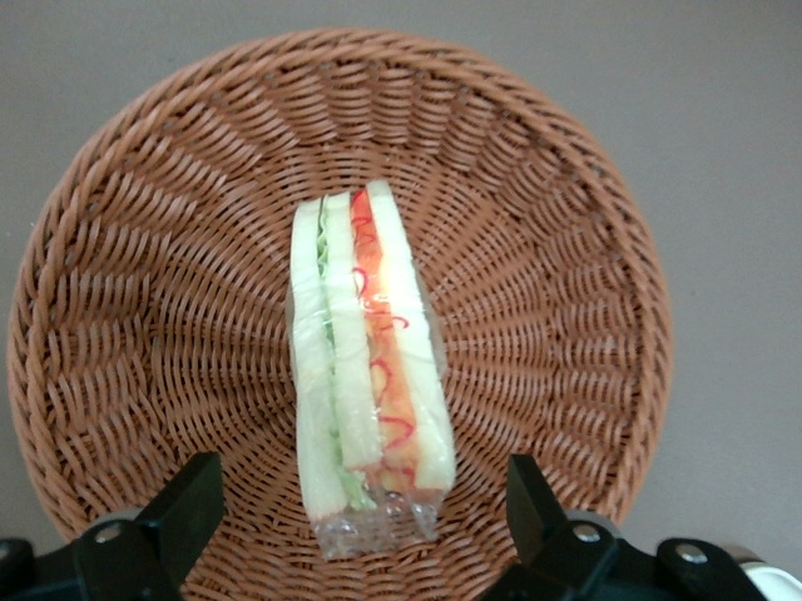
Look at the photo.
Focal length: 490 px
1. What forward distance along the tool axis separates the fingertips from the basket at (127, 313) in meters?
0.081m
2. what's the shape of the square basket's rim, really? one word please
round
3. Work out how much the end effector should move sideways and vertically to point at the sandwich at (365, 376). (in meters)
0.001m left and 0.027m up
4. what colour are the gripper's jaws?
black
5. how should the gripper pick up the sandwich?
close gently on its sides so the soft bread doesn't get squashed.
